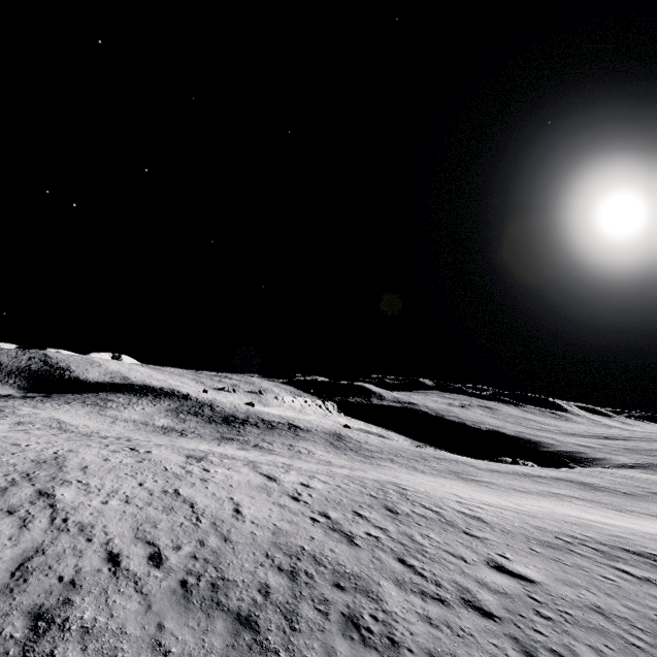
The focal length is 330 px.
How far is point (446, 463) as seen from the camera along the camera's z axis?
51.2m

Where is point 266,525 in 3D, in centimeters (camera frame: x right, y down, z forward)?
(-221, 713, 1178)

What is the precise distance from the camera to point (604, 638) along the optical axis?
8.35 m

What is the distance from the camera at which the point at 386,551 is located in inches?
442

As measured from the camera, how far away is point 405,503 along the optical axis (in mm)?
17271

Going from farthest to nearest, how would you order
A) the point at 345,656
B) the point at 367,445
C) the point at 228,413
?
1. the point at 228,413
2. the point at 367,445
3. the point at 345,656

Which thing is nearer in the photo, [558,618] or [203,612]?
[203,612]

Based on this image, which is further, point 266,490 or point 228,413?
point 228,413

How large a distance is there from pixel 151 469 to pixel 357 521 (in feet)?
33.7

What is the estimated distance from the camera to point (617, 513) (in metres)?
30.3

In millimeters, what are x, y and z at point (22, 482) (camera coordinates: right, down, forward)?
(-11302, 5756, 12168)

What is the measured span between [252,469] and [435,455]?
4891cm

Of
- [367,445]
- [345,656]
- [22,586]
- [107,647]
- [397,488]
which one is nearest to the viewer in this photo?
[107,647]

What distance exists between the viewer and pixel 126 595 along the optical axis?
747cm

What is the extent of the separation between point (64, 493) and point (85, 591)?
19.2ft

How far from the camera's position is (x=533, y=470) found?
180 ft

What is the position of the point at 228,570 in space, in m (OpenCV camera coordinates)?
(-2.70, 6.60, 8.88)

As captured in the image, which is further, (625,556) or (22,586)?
(625,556)

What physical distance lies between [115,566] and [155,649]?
2979 mm

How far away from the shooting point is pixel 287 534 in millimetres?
11307

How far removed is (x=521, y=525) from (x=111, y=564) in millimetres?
17887

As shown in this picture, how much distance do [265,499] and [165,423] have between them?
1983 inches

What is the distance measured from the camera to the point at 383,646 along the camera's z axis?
7.12 m
